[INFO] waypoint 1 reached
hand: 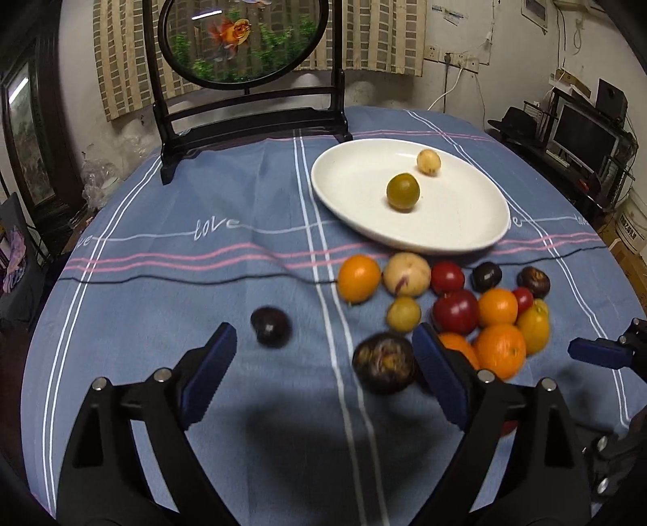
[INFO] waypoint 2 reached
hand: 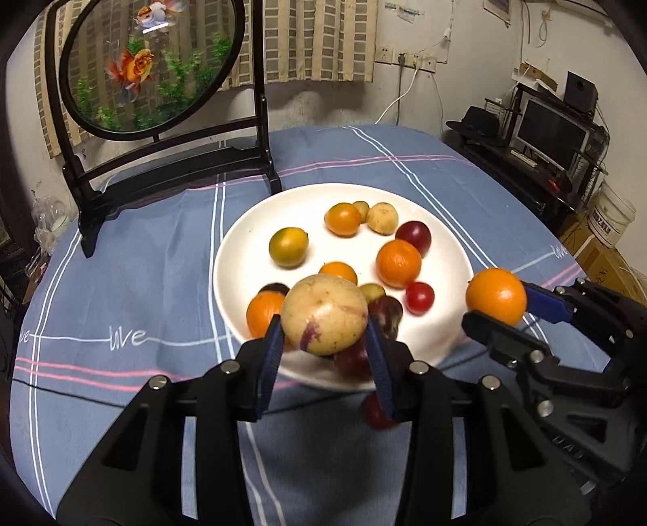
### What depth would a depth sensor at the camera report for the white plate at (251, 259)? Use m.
0.254

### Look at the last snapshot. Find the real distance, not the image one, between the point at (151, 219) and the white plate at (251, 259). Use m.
0.206

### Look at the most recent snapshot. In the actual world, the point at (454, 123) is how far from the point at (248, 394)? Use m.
1.350

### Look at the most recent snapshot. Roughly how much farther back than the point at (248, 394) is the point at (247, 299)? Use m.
0.151

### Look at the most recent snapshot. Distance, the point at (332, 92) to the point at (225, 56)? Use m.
0.785

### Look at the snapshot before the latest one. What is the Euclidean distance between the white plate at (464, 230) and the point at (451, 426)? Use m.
0.210

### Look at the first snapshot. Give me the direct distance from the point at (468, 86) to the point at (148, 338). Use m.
1.493

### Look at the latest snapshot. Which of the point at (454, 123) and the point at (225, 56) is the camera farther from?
point at (454, 123)

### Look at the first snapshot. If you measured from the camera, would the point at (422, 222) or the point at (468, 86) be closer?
point at (422, 222)

